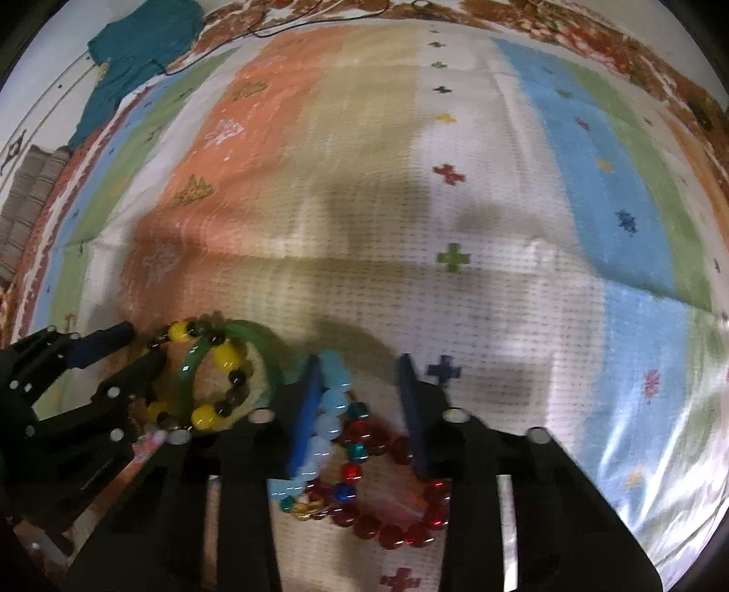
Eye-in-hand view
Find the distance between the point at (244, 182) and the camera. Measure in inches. 6.7 in
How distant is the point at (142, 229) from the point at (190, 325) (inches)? 4.4 in
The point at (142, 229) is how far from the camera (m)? 0.168 m
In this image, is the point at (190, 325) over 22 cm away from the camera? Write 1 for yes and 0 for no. 0
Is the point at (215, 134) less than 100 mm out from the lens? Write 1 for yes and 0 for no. 0
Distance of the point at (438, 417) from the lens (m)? 0.077 m
